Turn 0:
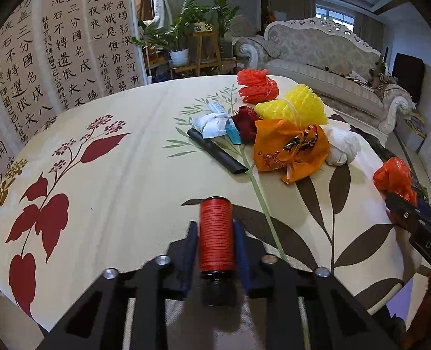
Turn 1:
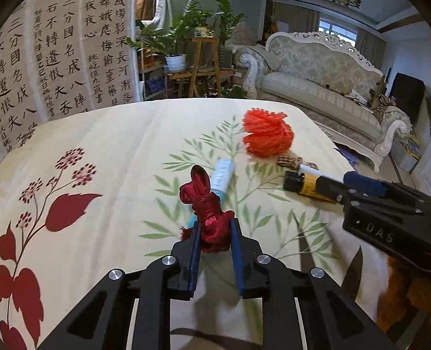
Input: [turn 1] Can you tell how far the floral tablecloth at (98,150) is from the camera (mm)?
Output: Approx. 221 mm.
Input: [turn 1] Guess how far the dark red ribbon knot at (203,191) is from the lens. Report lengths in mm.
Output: Approx. 132 mm.
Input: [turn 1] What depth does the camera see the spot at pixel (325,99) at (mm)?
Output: Approx. 1222 mm.
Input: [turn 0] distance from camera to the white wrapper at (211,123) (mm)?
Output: Approx. 179 mm.
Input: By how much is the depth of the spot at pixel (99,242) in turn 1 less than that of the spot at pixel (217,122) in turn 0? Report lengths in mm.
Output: 53 mm.
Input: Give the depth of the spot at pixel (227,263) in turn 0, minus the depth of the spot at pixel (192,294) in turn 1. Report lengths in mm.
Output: 28 mm.
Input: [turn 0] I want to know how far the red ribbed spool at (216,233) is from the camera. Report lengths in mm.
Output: Approx. 102 mm.
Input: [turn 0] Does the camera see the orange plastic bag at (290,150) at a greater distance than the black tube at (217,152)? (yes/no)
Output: No.
